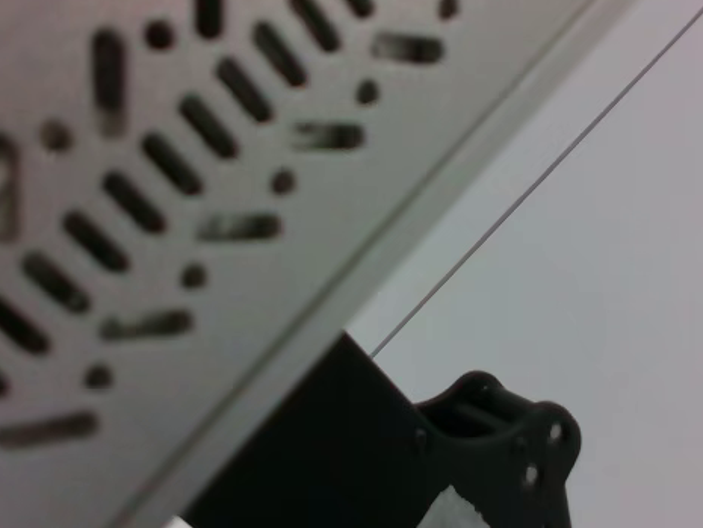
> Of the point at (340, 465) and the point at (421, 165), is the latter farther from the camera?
No
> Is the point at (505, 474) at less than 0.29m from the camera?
Yes
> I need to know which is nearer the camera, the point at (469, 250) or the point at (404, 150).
The point at (404, 150)
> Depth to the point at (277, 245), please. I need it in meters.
0.074m
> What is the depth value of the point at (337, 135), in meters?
0.076m
